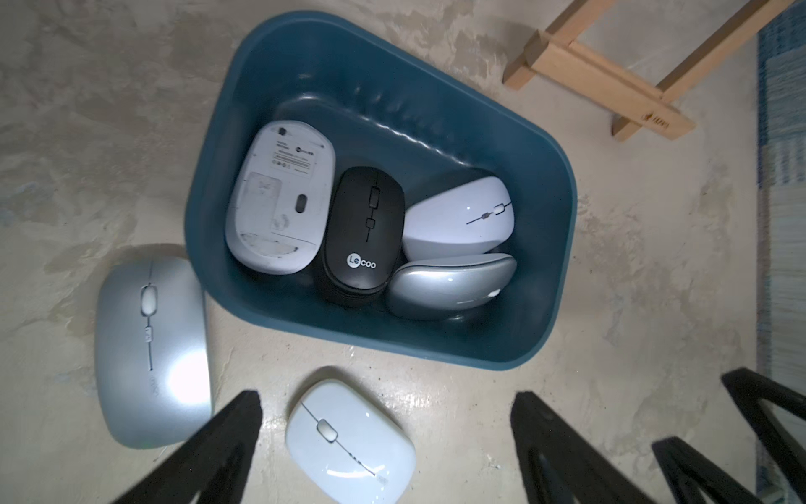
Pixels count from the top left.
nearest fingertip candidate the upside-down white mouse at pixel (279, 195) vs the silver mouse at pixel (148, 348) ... The upside-down white mouse
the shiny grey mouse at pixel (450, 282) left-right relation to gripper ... Right
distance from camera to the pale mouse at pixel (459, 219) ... 22cm
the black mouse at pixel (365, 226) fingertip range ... 12cm
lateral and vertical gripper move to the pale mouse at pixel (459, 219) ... Right: 5cm / up: 0cm
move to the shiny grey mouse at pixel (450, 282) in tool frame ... Right: 4cm / down: 3cm / forward: 11cm
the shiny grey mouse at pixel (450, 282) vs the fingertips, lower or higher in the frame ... Higher
